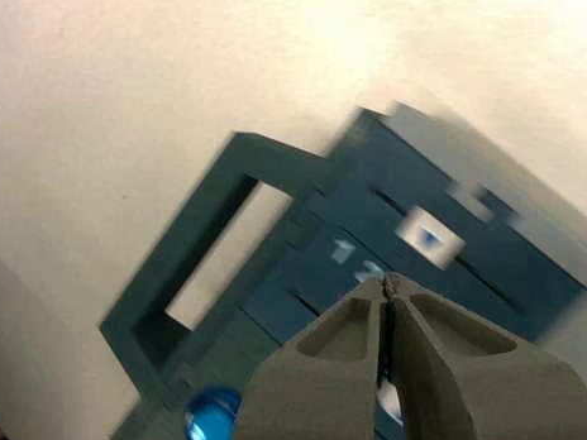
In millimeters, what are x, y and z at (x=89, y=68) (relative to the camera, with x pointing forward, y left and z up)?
(355, 129, 97)

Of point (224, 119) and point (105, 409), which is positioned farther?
point (105, 409)

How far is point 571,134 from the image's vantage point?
0.26 metres

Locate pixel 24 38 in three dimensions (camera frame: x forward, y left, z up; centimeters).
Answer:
(37.0, 17.6, 12.1)

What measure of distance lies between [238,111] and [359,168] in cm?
13.3

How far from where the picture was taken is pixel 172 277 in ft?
0.83

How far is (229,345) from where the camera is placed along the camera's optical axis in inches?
9.52

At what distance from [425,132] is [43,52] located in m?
0.28

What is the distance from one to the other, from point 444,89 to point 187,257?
0.516 feet

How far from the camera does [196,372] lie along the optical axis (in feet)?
0.82

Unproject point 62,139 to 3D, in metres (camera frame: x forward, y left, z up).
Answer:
(0.369, 0.150, 0.053)

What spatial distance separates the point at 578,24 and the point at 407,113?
0.405 ft

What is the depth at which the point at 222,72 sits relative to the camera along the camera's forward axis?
32.3cm

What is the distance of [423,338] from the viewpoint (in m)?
0.10

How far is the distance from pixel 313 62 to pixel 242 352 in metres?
0.16

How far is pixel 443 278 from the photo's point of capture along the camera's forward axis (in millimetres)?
206

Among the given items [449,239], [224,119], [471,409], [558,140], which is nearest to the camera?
[471,409]

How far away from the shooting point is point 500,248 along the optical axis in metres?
0.20

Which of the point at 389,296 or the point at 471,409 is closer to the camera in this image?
the point at 471,409

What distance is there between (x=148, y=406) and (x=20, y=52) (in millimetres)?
254

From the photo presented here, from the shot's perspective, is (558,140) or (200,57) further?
(200,57)

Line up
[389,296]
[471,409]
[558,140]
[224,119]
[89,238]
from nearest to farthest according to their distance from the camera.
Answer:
1. [471,409]
2. [389,296]
3. [558,140]
4. [224,119]
5. [89,238]

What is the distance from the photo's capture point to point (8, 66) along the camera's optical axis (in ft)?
1.24
